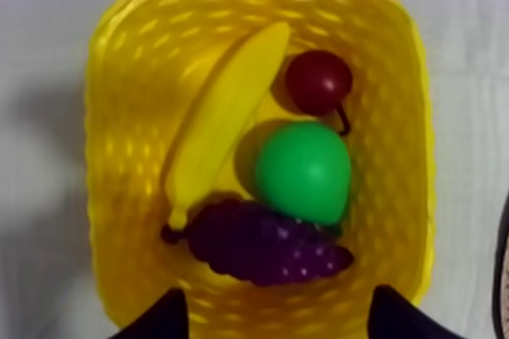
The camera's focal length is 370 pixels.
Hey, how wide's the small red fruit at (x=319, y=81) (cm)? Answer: ~5 cm
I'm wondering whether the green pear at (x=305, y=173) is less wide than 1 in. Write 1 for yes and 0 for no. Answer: 0
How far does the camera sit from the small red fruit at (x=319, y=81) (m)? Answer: ~0.25 m
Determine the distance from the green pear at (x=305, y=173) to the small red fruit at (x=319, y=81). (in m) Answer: ~0.07 m
